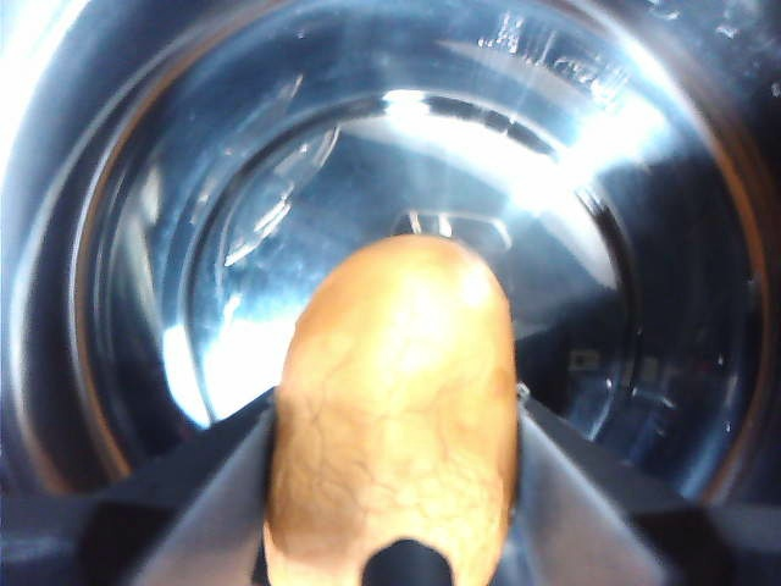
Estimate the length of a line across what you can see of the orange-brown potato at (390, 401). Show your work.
True size ≈ 6.4 cm
Endpoints: (390, 238), (390, 543)
Apparent size = 543 − 238 = 305 px
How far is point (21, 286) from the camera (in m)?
0.143
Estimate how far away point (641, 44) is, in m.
0.158
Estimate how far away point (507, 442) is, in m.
0.112
